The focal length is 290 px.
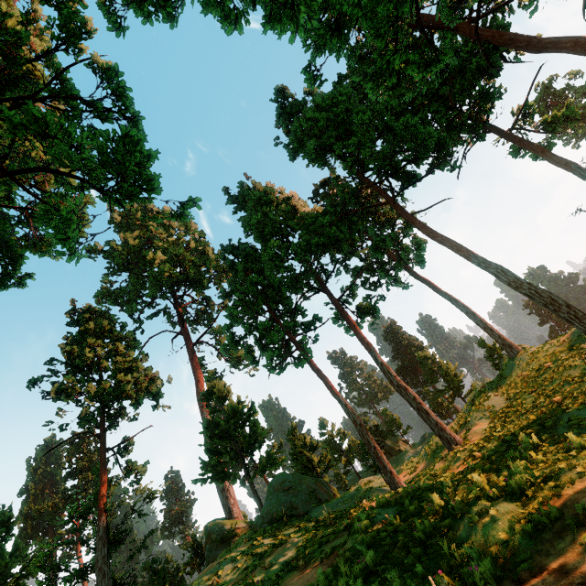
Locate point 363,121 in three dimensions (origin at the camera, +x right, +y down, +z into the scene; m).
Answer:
(4.55, -11.14, 19.02)

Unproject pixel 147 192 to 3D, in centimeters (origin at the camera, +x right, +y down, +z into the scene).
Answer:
(-480, -331, 969)

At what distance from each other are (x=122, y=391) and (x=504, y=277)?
29145mm

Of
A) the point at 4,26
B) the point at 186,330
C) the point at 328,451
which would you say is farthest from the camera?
the point at 186,330

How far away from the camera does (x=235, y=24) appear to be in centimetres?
745

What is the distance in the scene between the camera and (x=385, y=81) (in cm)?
1080

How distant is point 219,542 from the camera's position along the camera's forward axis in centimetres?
2639

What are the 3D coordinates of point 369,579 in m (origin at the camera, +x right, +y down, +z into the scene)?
(1.81, 6.76, 6.92)

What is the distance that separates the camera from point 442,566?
6.04 m

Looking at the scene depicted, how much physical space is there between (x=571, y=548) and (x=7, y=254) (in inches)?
1054

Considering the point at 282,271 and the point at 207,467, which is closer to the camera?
the point at 282,271

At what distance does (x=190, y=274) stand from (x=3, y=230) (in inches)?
844

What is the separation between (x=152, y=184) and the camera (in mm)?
9797

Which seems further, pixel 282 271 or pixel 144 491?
pixel 144 491

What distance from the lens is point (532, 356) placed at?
2041cm

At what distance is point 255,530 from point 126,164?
77.1 feet

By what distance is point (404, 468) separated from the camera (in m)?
24.9

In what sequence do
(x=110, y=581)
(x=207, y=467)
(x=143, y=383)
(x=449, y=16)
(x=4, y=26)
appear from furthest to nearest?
(x=143, y=383) → (x=207, y=467) → (x=110, y=581) → (x=449, y=16) → (x=4, y=26)

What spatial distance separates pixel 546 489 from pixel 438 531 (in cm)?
269

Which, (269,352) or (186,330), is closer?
(269,352)

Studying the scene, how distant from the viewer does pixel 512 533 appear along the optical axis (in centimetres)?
590

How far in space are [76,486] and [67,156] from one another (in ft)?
220

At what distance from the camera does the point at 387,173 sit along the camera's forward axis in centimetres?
2225
